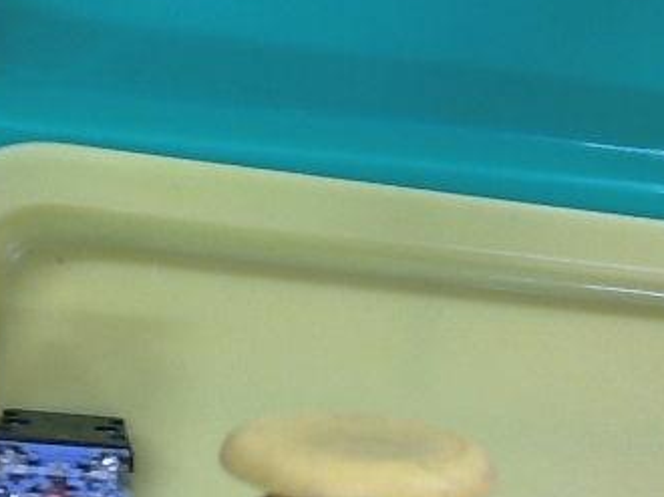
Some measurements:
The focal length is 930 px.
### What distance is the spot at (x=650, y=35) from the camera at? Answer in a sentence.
Relative to the camera, the spot at (x=650, y=35) sits at a depth of 26.8 centimeters.

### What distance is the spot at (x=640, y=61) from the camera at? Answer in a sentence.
Relative to the camera, the spot at (x=640, y=61) sits at a depth of 26.8 centimeters.

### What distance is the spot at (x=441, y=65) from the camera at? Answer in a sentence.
Relative to the camera, the spot at (x=441, y=65) sits at a depth of 25.5 centimeters.

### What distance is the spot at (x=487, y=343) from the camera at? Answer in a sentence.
Relative to the camera, the spot at (x=487, y=343) sits at a depth of 26.5 centimeters.

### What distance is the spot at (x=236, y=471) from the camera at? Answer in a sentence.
Relative to the camera, the spot at (x=236, y=471) sits at a depth of 15.0 centimeters.

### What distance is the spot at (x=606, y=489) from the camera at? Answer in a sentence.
Relative to the camera, the spot at (x=606, y=489) sits at a depth of 27.9 centimeters.

